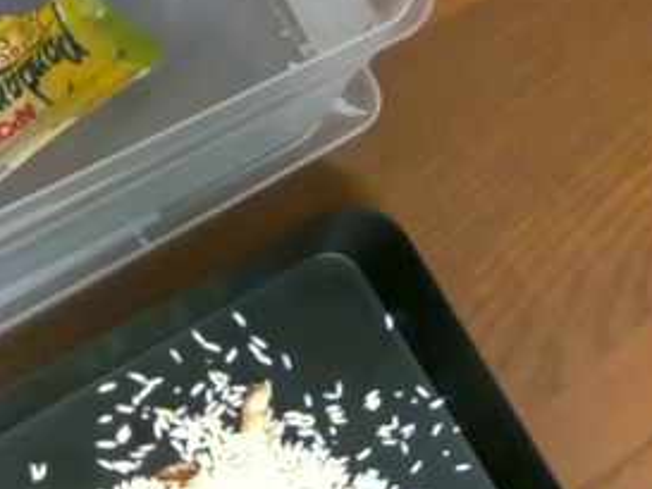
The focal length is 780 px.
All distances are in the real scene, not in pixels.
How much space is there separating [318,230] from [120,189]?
0.082 meters

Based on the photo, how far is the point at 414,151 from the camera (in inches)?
14.22

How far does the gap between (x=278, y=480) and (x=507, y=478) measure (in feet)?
0.313

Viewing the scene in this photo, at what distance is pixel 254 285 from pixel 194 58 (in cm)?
10.3

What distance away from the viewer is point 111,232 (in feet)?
1.018

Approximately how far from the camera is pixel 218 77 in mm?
348

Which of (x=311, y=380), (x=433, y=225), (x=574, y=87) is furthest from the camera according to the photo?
(x=574, y=87)

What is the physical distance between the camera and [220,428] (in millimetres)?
308

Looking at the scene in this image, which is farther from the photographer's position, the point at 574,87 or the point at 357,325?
the point at 574,87

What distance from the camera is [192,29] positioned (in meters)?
0.352

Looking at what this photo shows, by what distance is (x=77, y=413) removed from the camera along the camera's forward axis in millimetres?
301

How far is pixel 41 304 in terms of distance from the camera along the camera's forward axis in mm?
306

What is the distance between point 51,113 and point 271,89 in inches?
3.83

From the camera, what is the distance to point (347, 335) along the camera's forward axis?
12.87 inches

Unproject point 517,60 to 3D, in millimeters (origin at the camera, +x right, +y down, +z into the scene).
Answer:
(97, -92, 386)

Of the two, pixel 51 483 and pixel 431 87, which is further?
pixel 431 87

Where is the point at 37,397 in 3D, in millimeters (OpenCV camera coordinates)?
(-102, 56, 295)

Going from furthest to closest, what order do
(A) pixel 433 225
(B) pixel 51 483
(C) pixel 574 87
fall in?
(C) pixel 574 87 > (A) pixel 433 225 > (B) pixel 51 483

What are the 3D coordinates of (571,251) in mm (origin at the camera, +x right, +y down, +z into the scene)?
(120, 3, 366)

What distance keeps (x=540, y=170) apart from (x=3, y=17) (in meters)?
0.234

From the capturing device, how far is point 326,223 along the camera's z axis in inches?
12.41

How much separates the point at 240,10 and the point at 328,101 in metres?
0.081

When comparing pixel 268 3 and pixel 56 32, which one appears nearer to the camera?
pixel 56 32
